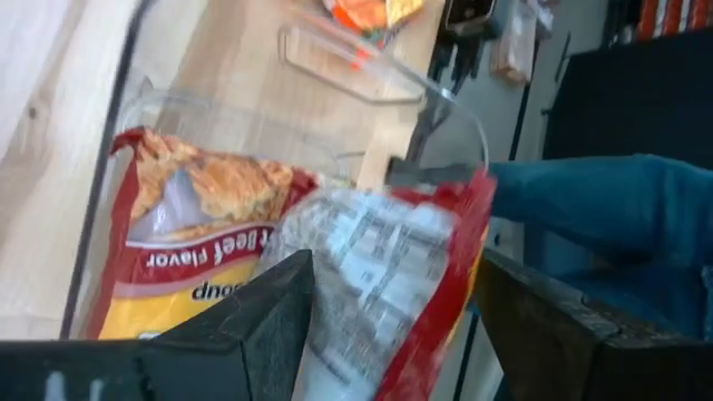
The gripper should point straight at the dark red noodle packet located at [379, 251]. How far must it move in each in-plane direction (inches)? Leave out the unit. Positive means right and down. -0.2, -0.4
